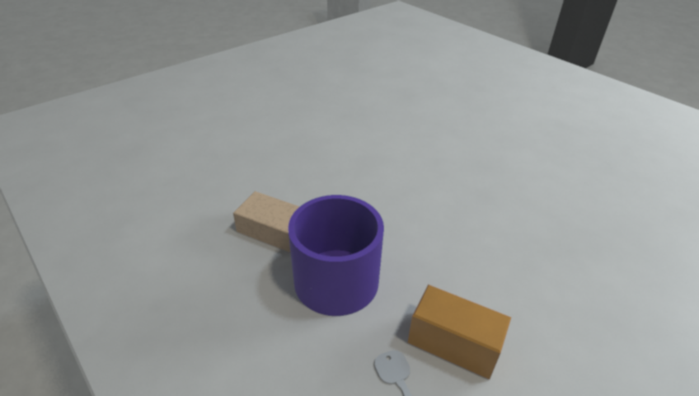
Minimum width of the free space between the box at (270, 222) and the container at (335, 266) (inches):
0.4
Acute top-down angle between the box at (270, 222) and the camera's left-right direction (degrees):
26
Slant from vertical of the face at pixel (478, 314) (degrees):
90
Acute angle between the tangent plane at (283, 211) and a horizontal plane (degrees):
0
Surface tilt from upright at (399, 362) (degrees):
90
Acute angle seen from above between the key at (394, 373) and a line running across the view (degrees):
69
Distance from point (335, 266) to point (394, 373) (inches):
3.6
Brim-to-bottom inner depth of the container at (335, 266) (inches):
2.5
